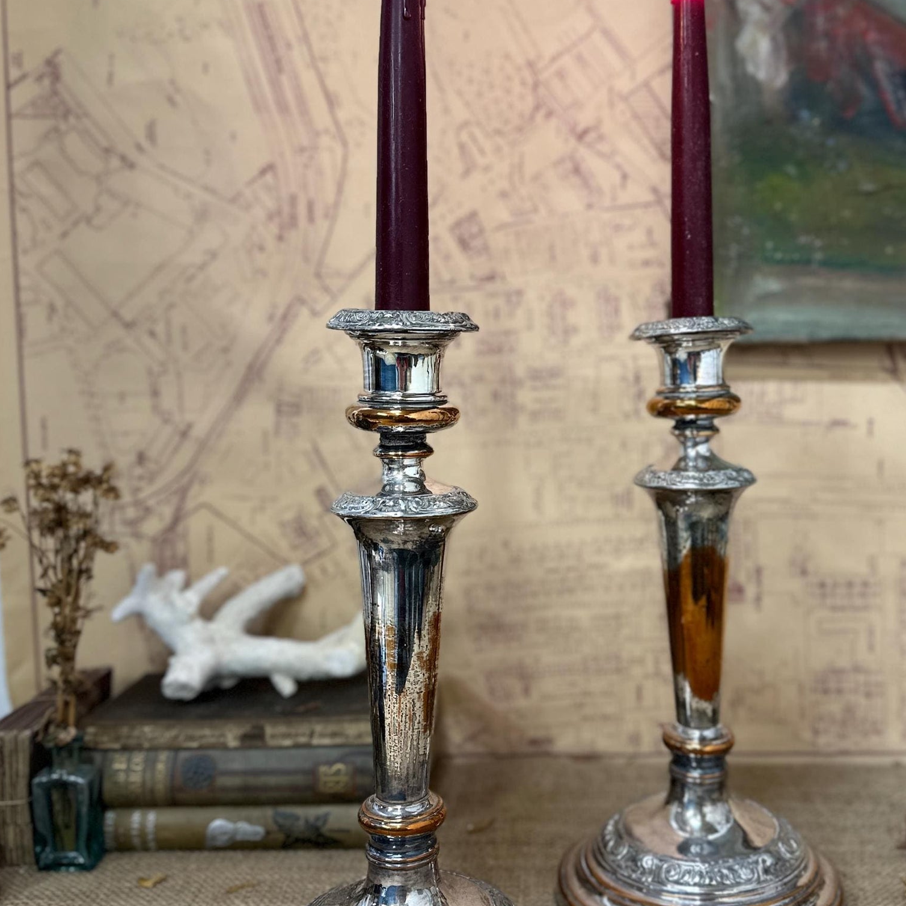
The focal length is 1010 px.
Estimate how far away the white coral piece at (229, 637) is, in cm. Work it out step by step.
Endpoints: (111, 615), (363, 617)
Physical span ≈ 22.7 cm
Span in pixels = √((363 - 111)² + (617 - 615)²) = 252 px
Distance = focal length × physical span / span in pixels = 1010 × 22.7 / 252 = 91.0 cm
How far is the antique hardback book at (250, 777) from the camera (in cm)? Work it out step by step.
Endpoints: (101, 778), (373, 773)
Physical span ≈ 22.2 cm
Span in pixels = √((373 - 101)² + (778 - 773)²) = 272 px
Distance = focal length × physical span / span in pixels = 1010 × 22.2 / 272 = 82.4 cm
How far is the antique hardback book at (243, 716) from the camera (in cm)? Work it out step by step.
Endpoints: (81, 720), (370, 718)
Physical span ≈ 23.9 cm
Span in pixels = √((370 - 81)² + (720 - 718)²) = 289 px
Distance = focal length × physical span / span in pixels = 1010 × 23.9 / 289 = 83.5 cm
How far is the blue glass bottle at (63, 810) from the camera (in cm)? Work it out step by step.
Endpoints: (78, 735), (88, 869)
Physical span ≈ 10.7 cm
Span in pixels = √((88 - 78)² + (869 - 735)²) = 134 px
Distance = focal length × physical span / span in pixels = 1010 × 10.7 / 134 = 80.6 cm
